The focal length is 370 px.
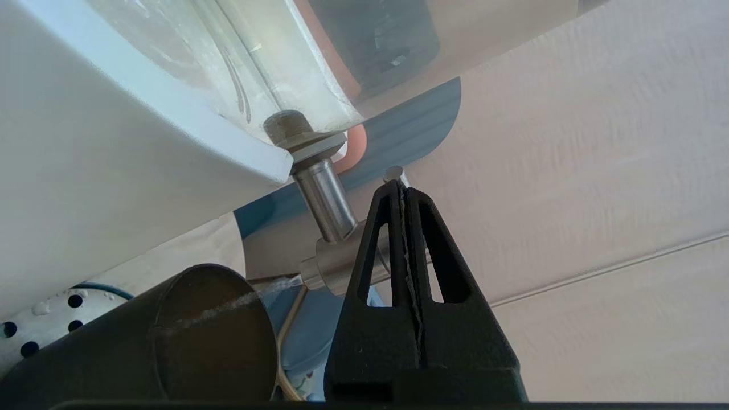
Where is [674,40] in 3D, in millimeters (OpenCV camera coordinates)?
(699, -387, 842)

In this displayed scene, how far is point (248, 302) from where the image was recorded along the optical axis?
0.208 meters

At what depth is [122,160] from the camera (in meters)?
0.086

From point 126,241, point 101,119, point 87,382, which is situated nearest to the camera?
point 101,119

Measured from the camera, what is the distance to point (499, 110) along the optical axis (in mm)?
956

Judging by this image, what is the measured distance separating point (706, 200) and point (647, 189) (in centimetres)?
14.1

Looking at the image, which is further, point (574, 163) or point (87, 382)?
point (574, 163)

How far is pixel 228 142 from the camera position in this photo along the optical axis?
0.094 meters

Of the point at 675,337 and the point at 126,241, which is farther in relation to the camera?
the point at 675,337

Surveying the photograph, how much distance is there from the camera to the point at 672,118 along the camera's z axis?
2.927 feet

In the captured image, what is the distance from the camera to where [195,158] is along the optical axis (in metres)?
0.090

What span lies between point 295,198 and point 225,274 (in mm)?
1047

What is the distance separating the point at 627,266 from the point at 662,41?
0.577 metres

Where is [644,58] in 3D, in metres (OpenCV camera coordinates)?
(0.649, -0.355, 0.862)

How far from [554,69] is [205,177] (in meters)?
1.002

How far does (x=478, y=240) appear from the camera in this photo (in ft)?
3.584

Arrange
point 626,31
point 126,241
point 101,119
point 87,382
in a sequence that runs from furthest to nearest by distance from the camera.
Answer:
point 626,31 > point 87,382 > point 126,241 > point 101,119

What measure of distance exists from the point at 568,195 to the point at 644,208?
7.58 inches

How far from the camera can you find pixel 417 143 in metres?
1.061

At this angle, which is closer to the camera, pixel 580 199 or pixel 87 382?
pixel 87 382

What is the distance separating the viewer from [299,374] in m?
0.723

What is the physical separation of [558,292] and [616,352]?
0.269 metres

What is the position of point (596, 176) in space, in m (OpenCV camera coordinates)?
(0.599, -0.090, 0.966)
